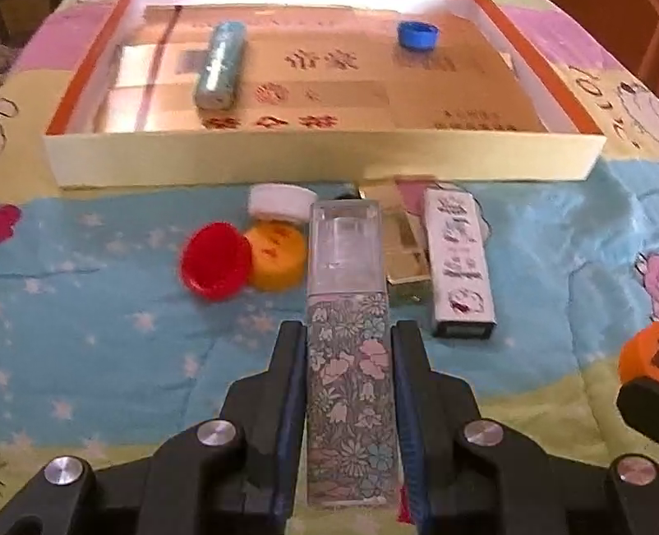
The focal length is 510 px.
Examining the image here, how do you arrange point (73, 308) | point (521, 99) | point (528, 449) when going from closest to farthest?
1. point (528, 449)
2. point (73, 308)
3. point (521, 99)

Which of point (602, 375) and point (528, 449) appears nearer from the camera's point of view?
point (528, 449)

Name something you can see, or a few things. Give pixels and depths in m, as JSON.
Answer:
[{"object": "shallow cardboard tray", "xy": [324, 151], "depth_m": 0.235}, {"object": "floral-patterned bottle", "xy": [349, 388], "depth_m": 0.113}, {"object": "greenish tube", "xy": [219, 63], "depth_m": 0.286}, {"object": "blue cap", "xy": [417, 36], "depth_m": 0.325}]

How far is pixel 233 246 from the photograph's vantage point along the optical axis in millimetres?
201

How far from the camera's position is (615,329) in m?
0.207

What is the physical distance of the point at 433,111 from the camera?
11.69 inches

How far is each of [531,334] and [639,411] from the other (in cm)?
7.5

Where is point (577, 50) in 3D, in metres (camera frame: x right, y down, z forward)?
(0.236, -0.201, 0.406)

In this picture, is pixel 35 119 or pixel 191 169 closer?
pixel 191 169

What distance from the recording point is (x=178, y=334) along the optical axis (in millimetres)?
191

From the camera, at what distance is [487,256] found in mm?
228

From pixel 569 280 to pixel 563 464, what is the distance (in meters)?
0.166

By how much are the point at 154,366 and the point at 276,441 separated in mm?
112

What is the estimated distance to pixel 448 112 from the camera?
29.8 centimetres

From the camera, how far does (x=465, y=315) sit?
196mm

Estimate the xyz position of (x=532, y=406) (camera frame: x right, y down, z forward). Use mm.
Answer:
(78, 56, 182)

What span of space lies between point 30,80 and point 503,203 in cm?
31.4

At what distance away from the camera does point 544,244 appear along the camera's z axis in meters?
0.237
